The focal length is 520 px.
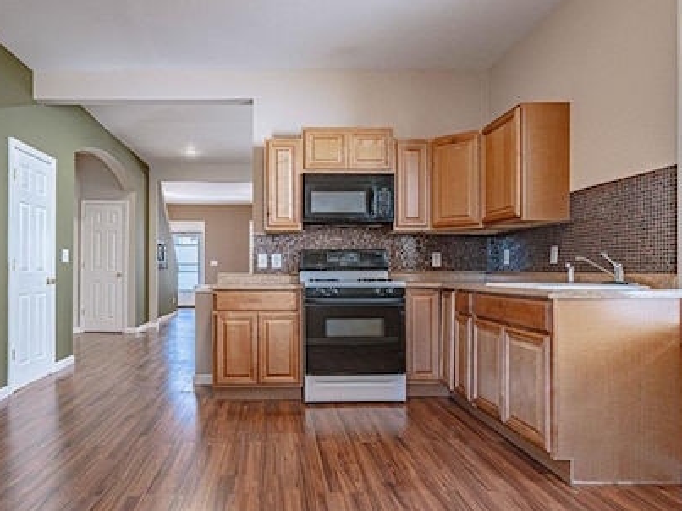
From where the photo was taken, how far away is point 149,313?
8003 millimetres

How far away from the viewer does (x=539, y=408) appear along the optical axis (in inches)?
102

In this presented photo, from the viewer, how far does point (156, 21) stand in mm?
3406

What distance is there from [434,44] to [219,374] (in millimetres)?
2909

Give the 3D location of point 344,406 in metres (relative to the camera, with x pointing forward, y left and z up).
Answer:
(3.75, -0.01, -1.09)

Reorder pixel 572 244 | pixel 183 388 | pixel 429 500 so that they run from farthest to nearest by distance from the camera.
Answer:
pixel 183 388 → pixel 572 244 → pixel 429 500

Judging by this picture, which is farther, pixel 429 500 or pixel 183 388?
pixel 183 388

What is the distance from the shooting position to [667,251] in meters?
2.66

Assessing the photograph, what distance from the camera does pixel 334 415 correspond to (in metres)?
3.51

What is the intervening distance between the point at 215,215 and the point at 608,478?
10.4 m

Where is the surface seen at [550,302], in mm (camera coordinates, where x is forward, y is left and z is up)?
(2542, -930, -217)

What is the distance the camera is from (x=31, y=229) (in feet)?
13.4

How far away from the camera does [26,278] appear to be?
399 centimetres

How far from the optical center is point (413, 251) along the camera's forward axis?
4564 mm

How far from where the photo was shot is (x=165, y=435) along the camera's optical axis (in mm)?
2843

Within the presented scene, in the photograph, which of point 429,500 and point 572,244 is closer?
point 429,500

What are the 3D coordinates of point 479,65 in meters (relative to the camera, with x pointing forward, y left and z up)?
(4.56, -1.09, 1.54)

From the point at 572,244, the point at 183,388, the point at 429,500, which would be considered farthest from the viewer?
the point at 183,388

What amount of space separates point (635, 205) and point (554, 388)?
1047 mm

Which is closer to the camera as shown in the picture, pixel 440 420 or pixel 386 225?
pixel 440 420

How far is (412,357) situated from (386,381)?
0.30 m

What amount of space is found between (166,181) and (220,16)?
5315mm

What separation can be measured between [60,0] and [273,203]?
195 centimetres
